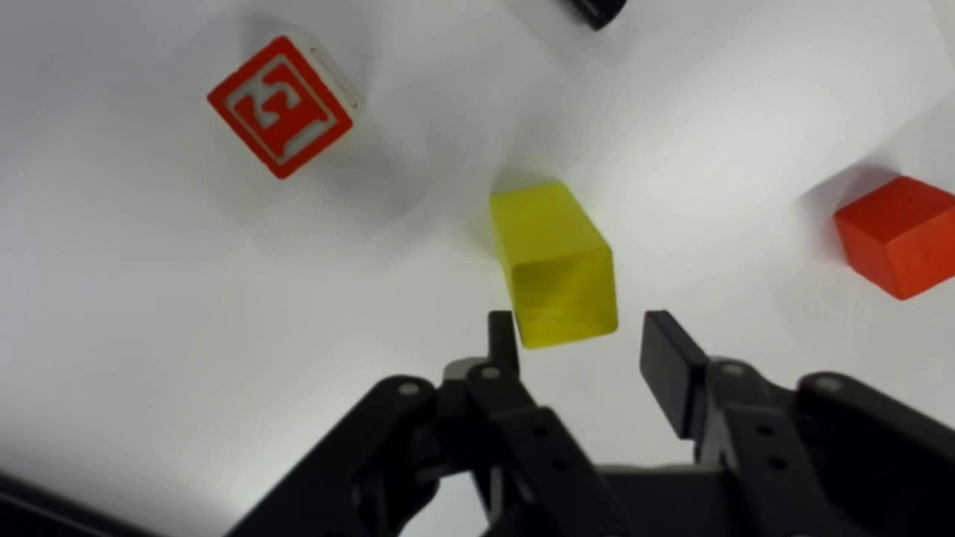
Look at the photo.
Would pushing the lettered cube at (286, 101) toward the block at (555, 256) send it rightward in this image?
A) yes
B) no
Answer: A
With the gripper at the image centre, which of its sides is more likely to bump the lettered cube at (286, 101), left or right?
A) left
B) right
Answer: A
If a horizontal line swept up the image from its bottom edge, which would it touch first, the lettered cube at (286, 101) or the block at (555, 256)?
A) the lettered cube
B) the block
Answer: B
